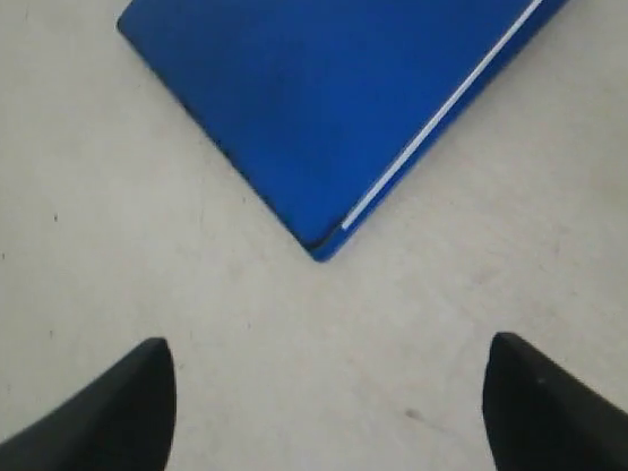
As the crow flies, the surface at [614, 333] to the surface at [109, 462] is 0.144 m.
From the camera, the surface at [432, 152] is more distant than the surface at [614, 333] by 0.047 m.
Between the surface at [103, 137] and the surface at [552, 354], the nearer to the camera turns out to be the surface at [552, 354].
